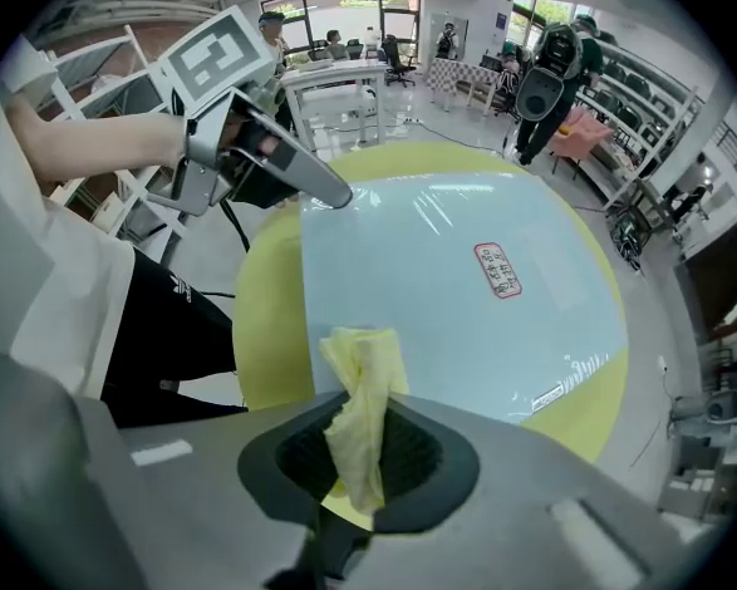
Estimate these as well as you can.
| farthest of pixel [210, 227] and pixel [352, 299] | pixel [210, 227] |
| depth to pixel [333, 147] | 1600 mm |
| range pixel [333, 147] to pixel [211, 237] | 1419 mm |
